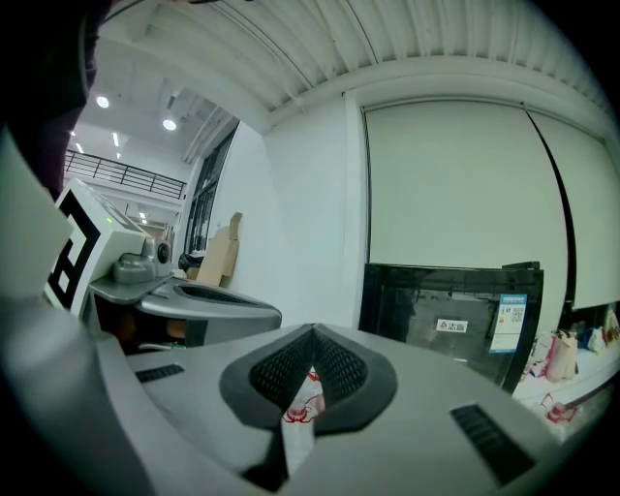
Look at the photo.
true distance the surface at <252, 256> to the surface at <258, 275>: 21.1 cm.
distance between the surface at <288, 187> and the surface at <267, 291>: 91.1 cm.
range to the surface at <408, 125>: 86.2 cm.
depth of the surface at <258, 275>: 128.2 cm.
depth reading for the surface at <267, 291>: 118.8 cm.
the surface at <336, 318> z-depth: 84.3 cm.
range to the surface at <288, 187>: 121.9 cm.
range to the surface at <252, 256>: 136.4 cm.
